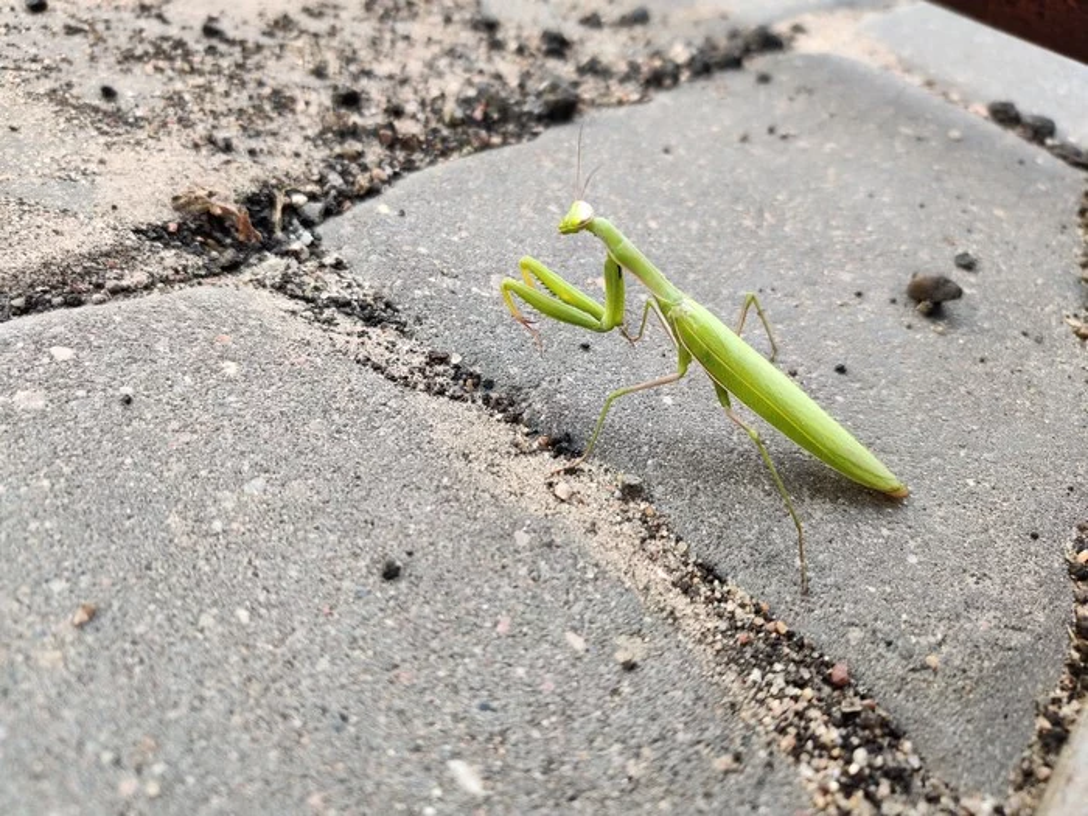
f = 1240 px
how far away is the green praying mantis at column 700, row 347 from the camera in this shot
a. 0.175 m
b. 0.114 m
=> a. 0.175 m
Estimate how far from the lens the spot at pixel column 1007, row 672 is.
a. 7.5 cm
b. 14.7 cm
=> b. 14.7 cm
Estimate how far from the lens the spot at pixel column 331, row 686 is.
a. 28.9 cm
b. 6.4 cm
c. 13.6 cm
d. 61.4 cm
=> c. 13.6 cm
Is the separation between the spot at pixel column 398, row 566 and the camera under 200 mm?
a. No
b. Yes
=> b. Yes
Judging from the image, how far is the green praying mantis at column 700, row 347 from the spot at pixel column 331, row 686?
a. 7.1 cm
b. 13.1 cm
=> a. 7.1 cm
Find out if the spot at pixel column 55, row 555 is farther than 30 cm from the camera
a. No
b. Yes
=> a. No
